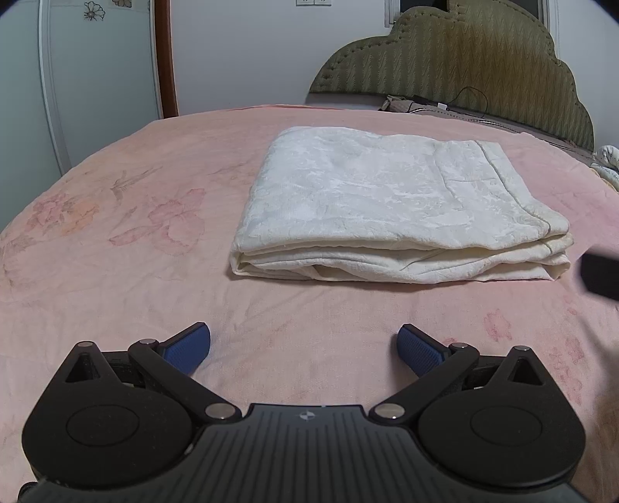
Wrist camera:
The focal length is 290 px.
<question>The pink bed sheet at (116, 240) and the cream-white pants at (379, 205): distance? Don't use digits.</question>
<answer>twenty-three centimetres</answer>
<question>i need the depth for the pink bed sheet at (116, 240)
Don't use digits.</question>
<answer>twenty-two centimetres</answer>
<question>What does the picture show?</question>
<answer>A black gripper with blue finger pads faces a folded white cloth item lying on a bed with a pink floral sheet.</answer>
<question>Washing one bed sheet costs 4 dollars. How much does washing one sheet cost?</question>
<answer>It costs 4 dollars.</answer>
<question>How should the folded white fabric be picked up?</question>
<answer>Grip all its layers together and lift gently so it stays folded.</answer>
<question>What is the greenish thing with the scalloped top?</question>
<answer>A headboard.</answer>
